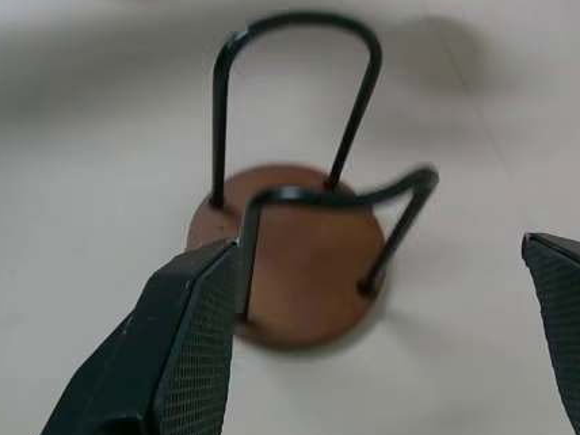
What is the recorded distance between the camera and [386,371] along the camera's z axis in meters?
0.26

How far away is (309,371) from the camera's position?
0.848 ft

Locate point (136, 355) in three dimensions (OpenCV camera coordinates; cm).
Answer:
(-1.9, 1.7, 6.8)

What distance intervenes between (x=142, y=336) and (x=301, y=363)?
0.20m

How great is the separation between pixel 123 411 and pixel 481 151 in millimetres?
320

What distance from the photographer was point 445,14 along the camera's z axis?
40.3 cm

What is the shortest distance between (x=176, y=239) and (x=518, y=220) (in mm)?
196

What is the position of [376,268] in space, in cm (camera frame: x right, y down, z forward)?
(4.0, 2.4, 24.8)

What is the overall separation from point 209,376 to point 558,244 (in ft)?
0.20

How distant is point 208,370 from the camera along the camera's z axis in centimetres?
8.1

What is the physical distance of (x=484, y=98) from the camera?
0.37 metres

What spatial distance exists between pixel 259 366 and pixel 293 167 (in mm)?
107

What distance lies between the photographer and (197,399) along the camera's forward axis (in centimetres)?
7.6

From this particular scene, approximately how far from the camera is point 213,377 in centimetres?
8.3

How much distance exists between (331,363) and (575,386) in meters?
0.18

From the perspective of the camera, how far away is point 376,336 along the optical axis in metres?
0.27

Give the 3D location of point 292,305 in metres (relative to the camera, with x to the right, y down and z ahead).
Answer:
(0.001, 0.043, 0.266)

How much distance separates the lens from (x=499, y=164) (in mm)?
338
